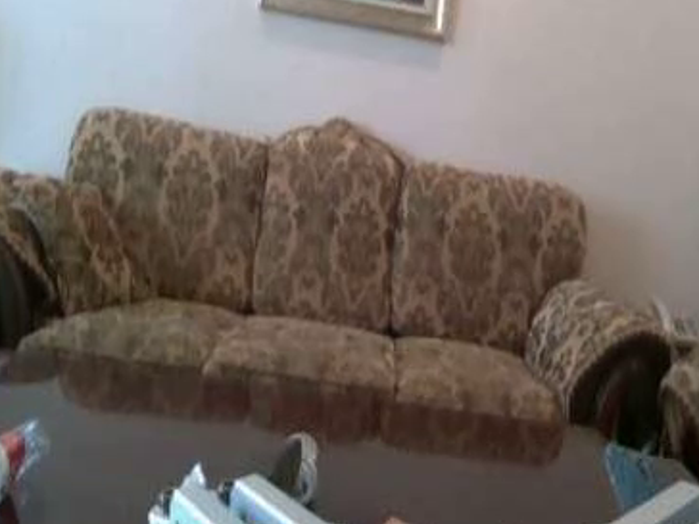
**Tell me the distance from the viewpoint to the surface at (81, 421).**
1.24 metres.

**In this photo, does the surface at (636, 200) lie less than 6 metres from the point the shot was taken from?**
Yes.

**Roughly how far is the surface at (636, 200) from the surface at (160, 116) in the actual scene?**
2.10 metres.

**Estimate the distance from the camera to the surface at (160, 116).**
2.63 metres.

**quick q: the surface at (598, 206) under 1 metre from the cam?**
No.

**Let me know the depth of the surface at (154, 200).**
2.53 metres.

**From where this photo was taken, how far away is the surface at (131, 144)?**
2.56 metres.

